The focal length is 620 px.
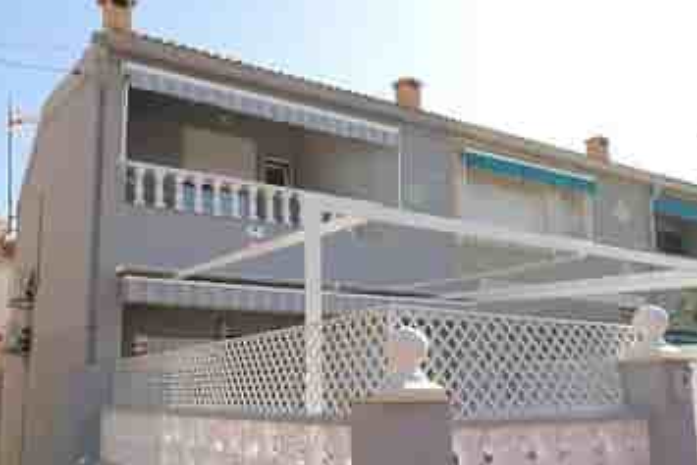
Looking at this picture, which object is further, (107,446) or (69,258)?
(69,258)

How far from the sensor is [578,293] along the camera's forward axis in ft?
29.1

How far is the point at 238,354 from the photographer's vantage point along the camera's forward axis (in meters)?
5.82

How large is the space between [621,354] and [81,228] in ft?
30.4

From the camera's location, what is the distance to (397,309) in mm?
4030

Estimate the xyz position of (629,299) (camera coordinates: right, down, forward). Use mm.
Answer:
(6739, 1713, 15801)

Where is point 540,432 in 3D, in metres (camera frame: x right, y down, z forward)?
(1.33, 1.42, 4.38)

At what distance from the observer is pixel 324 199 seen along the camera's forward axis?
19.7 feet

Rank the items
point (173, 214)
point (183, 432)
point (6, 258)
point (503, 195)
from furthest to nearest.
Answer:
point (6, 258) → point (503, 195) → point (173, 214) → point (183, 432)

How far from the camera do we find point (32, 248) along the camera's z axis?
1669 centimetres

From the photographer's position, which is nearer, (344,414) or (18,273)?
(344,414)

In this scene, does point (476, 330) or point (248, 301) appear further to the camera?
point (248, 301)

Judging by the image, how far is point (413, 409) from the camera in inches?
139

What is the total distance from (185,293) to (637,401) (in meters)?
7.01

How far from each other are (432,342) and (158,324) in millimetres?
8121

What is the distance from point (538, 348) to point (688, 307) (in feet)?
47.9

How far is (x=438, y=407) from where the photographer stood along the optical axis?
3620 mm

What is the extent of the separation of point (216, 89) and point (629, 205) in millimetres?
12473

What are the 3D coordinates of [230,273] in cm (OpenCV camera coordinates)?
(-220, 79, 1134)

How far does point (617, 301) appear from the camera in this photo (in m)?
15.7

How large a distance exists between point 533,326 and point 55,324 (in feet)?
37.0

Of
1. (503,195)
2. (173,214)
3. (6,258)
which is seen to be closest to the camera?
(173,214)

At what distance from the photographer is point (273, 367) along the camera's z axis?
16.9ft
